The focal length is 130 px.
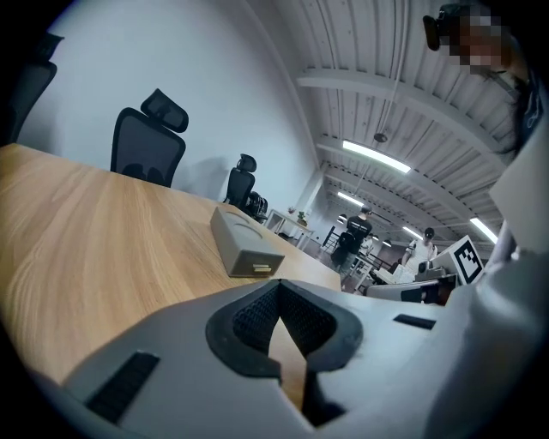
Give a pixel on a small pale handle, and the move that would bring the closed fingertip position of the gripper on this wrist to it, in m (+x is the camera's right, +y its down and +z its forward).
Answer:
(260,267), offset (-0.039, 0.047, 0.138)

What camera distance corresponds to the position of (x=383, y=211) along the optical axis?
432.2 cm

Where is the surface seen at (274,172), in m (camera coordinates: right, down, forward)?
(-0.018, -0.870, 2.413)

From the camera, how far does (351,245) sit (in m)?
1.626

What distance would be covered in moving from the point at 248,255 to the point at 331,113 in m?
3.032

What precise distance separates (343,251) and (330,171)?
10.930 ft

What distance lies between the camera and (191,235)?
0.285 metres

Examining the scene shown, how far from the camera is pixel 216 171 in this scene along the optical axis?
1.436m

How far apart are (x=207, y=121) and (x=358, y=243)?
93.66 inches

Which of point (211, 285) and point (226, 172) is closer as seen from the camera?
point (211, 285)

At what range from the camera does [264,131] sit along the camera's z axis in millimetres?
1704

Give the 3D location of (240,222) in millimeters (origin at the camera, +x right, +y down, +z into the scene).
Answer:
(-102, 14, 366)

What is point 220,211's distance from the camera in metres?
0.370

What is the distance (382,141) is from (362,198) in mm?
3686

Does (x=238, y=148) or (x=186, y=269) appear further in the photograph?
(x=238, y=148)

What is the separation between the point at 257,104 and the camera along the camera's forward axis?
135.1cm

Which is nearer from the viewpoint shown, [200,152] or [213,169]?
[200,152]

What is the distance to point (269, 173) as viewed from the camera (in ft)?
7.520

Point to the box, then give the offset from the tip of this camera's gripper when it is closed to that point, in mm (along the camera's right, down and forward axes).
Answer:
(242, 243), offset (-71, -4, 127)
